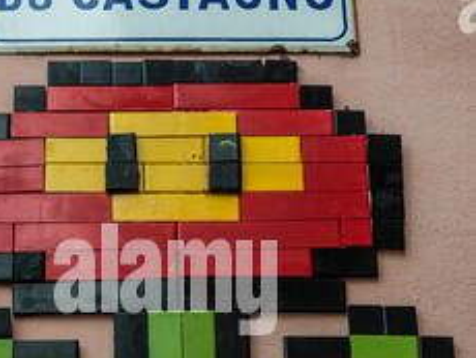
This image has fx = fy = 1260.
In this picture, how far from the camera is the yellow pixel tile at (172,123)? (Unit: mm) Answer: approx. 1566 mm
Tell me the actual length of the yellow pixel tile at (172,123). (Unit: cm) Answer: approx. 15.6 cm
